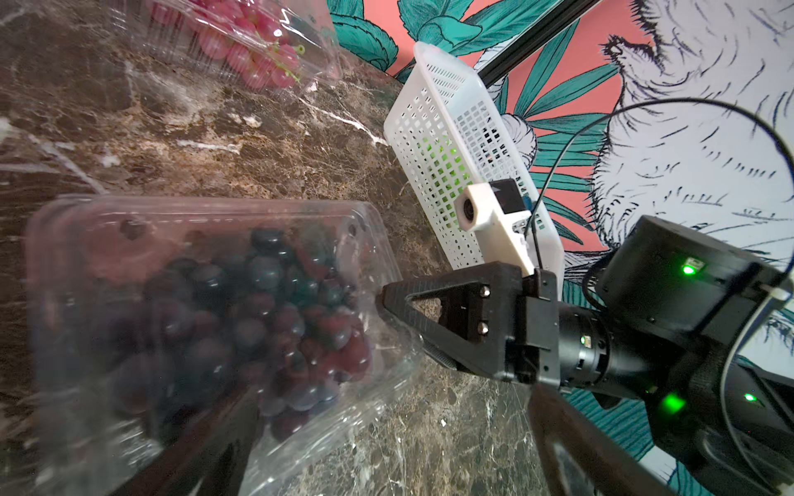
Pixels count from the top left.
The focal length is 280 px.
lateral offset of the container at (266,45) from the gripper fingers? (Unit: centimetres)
Left: 9.6 cm
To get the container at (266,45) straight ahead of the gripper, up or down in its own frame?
Up
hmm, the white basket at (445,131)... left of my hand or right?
Right
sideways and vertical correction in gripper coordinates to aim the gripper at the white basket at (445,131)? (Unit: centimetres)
Right: 6.2 cm; up: 4.9 cm
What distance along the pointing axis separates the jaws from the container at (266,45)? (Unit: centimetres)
19.4 cm
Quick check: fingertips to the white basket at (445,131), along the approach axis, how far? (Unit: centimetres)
27.0 cm
